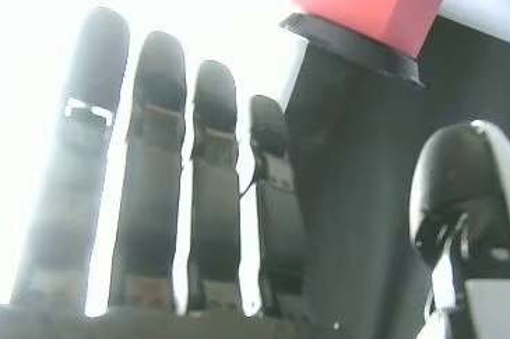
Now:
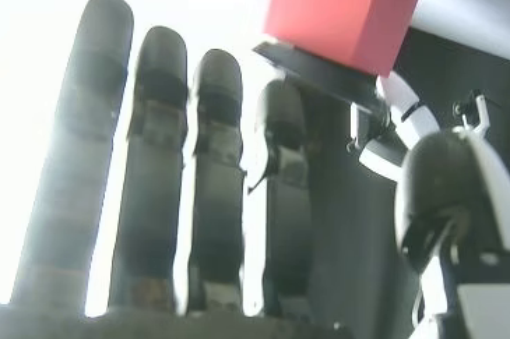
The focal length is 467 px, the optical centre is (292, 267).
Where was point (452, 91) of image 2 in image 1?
[474, 82]
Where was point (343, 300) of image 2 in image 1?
[349, 289]
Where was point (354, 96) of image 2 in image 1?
[387, 69]
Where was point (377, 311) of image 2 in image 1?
[383, 302]
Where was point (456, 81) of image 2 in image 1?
[479, 72]
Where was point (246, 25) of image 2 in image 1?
[272, 0]
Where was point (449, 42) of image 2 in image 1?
[474, 32]
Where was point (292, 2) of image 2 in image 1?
out of view
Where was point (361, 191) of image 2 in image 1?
[374, 180]
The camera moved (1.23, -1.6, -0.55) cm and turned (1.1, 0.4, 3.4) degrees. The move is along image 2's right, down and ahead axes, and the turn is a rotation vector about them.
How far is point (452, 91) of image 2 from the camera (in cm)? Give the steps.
Match in image 1: (474, 82)
Lens distortion: small
Without the rotation = (474, 82) rotated by (-1.1, -0.4, -3.4) degrees = (458, 83)
Disparity in y = 83 - 91 = -8 px, too small to triangulate
Estimated depth: about 104.5 cm
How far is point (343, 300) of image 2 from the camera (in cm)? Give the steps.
Match in image 1: (349, 289)
Lens distortion: small
Without the rotation = (349, 289) rotated by (-1.1, -0.4, -3.4) degrees = (347, 295)
Disparity in y = 295 - 300 = -5 px, too small to triangulate
Estimated depth: about 134.4 cm
